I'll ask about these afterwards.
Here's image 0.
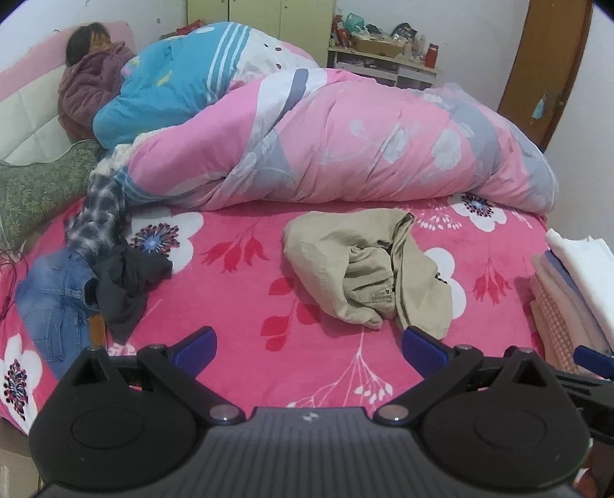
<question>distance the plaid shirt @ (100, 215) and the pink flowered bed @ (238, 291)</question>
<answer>Around 33.4 cm</answer>
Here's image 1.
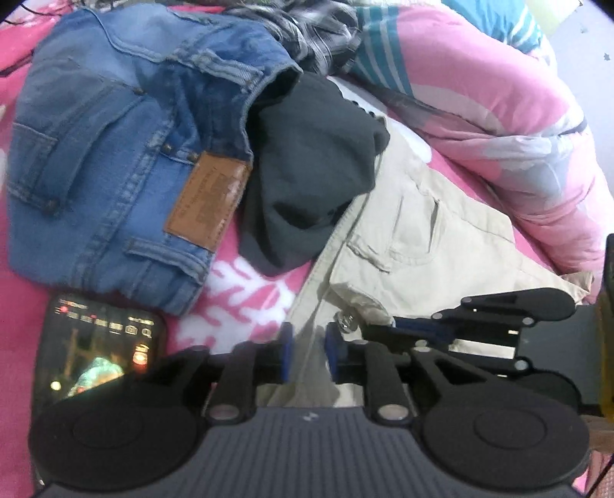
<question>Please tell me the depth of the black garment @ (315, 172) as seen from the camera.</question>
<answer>Around 17.3 cm</answer>
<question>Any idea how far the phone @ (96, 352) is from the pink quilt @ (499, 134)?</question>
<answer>Around 54.4 cm</answer>
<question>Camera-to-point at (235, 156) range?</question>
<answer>Around 18.1 cm</answer>
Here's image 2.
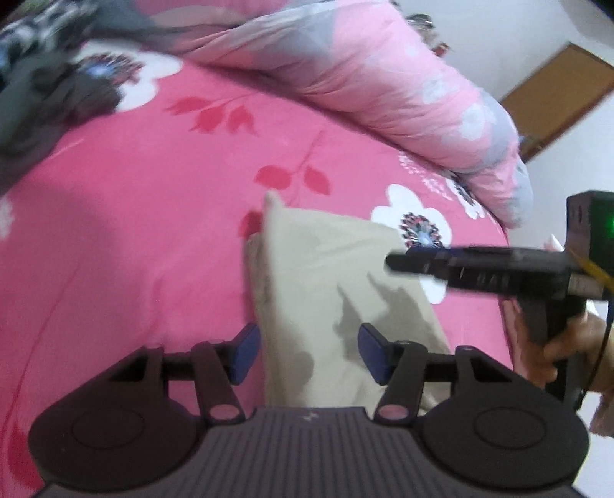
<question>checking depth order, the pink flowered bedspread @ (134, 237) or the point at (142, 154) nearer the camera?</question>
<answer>The pink flowered bedspread @ (134, 237)</answer>
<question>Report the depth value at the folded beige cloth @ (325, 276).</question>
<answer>Around 29.2 cm</answer>
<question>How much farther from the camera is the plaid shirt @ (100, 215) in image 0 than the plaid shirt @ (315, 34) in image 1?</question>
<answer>22.1 cm</answer>
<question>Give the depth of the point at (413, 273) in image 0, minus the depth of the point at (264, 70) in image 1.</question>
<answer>32.9 cm</answer>
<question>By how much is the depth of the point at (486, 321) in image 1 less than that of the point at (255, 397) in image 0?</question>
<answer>24.1 cm</answer>
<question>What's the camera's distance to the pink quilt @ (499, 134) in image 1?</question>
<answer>Around 36.0 cm</answer>
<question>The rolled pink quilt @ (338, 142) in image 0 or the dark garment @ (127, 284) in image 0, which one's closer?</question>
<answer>The dark garment</answer>
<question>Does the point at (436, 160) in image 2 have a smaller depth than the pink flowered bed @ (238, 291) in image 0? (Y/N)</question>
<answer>N</answer>
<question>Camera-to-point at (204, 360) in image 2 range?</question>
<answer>Around 8.5 cm</answer>
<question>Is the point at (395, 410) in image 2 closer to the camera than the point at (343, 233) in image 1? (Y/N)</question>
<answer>Y</answer>
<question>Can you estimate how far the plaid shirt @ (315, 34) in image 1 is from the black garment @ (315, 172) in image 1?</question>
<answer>Around 20.1 cm</answer>
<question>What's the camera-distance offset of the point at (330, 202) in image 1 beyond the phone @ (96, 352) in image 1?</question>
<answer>Around 6.6 cm</answer>
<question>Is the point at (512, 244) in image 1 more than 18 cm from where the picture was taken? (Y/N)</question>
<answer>Y</answer>
